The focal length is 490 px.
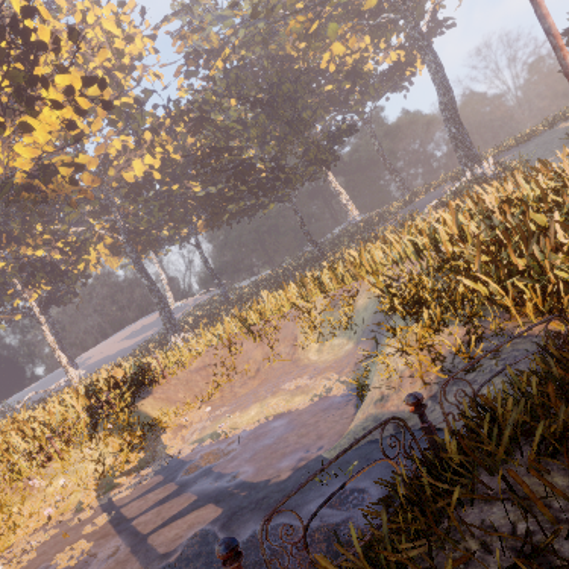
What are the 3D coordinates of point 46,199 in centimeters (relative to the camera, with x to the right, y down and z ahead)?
(-1550, -541, 3025)

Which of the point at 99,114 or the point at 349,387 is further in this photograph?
the point at 99,114

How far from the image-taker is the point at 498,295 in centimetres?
803

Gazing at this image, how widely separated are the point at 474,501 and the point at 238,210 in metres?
40.5

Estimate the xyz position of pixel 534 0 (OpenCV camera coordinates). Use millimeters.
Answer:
(3661, -4192, 7858)

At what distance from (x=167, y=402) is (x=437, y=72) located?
34947 millimetres

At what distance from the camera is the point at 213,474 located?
30.1 feet

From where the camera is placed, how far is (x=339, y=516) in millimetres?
5644

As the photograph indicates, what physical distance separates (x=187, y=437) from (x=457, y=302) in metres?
8.22

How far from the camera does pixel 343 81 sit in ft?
161

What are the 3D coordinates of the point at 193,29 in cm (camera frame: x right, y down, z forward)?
(-1158, -3121, 6057)

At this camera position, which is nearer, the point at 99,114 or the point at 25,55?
the point at 25,55

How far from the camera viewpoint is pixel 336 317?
1529 centimetres

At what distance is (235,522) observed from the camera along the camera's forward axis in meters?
6.64

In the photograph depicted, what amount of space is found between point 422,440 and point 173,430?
8.88 metres

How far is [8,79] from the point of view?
69.0 ft

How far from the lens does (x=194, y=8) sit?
61315 mm

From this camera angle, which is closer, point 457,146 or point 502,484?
point 502,484

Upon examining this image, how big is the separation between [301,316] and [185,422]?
5.29 m

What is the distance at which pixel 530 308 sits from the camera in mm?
7357

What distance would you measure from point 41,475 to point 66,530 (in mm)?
3517

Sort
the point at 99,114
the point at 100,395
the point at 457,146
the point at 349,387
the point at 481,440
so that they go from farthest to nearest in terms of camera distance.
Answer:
the point at 457,146
the point at 99,114
the point at 100,395
the point at 349,387
the point at 481,440

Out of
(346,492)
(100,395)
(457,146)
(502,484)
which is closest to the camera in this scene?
(502,484)
